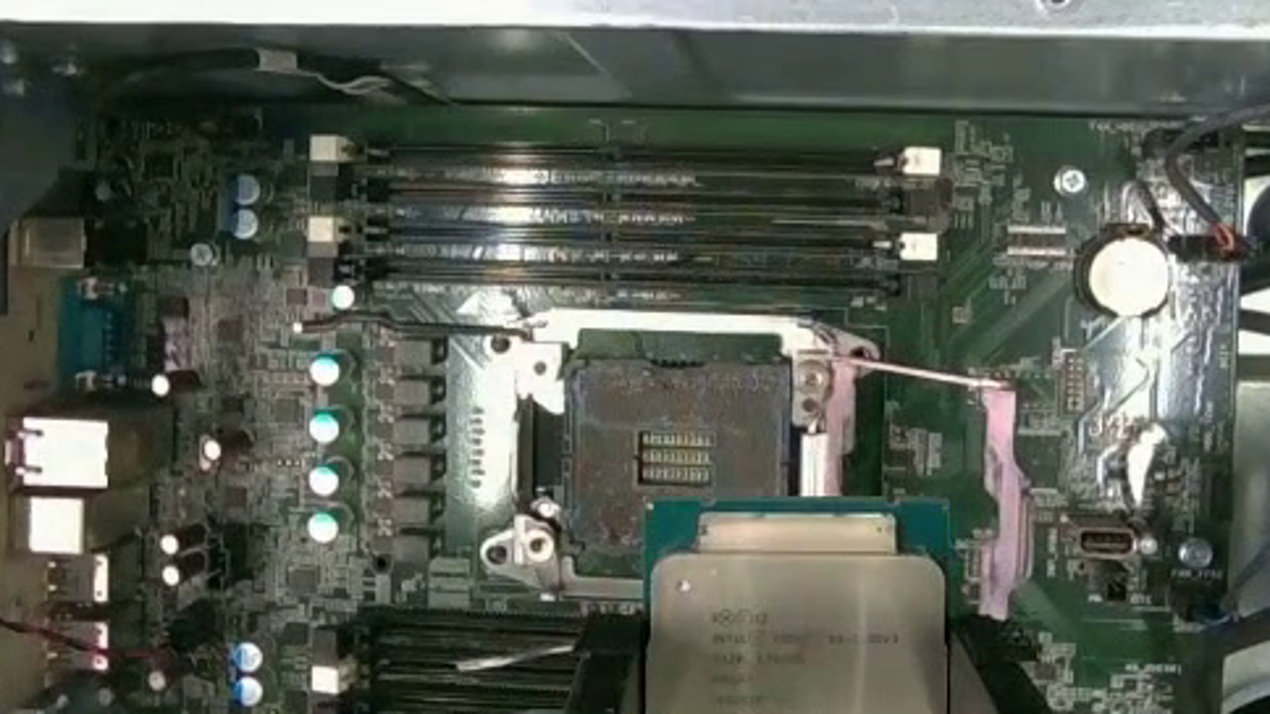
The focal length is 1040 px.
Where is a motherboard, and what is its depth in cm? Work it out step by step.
Pixel: (418, 350)
Opposite edges: (28, 479), (1233, 404)
Apparent size = √((1233 - 28)² + (479 - 404)²) = 1207 px
Physical size ≈ 30.3 cm
Distance from the camera = focal length · physical size / apparent size = 1040 · 30.3 / 1207 = 26.1 cm
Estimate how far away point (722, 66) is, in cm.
21.3
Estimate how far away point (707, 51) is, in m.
0.196
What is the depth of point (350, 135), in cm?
27.2
